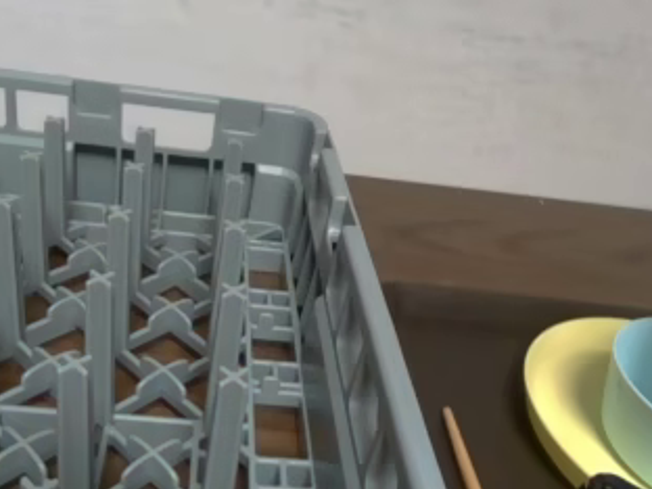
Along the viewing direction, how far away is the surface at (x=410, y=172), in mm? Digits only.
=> 629
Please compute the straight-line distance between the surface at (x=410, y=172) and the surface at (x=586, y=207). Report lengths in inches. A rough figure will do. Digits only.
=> 7
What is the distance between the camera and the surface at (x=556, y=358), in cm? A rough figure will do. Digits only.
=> 40
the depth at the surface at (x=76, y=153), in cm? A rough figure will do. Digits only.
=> 42
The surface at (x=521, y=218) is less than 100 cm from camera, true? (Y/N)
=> Y
